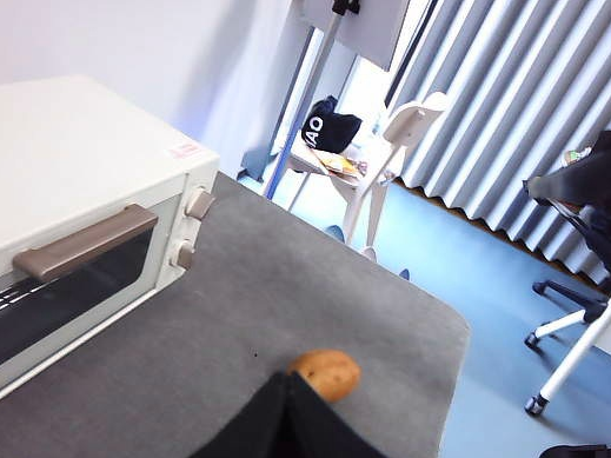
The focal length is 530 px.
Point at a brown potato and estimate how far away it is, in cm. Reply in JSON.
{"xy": [330, 370], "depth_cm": 61.3}
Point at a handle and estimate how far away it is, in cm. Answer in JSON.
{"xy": [53, 260], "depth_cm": 39.4}
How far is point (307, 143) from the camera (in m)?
2.10
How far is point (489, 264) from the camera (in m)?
2.98
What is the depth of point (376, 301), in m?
0.86
